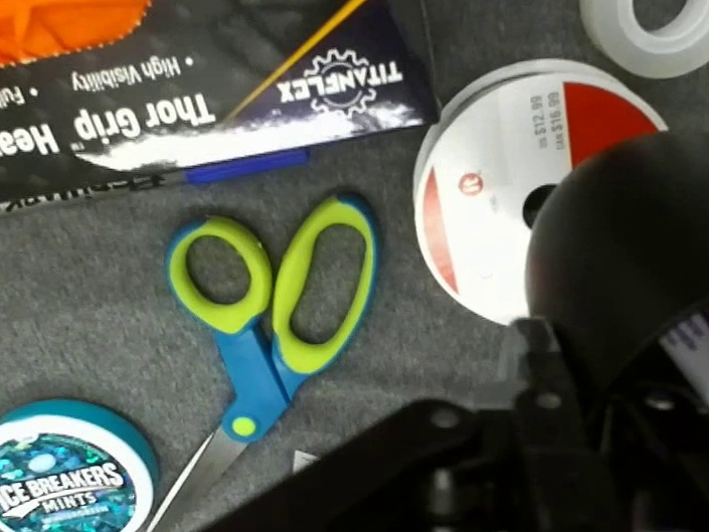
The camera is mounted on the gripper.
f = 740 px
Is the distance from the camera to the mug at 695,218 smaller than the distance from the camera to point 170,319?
yes
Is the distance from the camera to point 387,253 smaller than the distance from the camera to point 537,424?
no
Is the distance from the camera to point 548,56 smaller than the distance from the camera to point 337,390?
yes
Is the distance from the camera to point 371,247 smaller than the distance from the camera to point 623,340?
no
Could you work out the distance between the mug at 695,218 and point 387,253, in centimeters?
17.8 cm
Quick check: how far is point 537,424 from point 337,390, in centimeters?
23.5 cm
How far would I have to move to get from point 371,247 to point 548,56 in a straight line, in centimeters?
10.2 cm
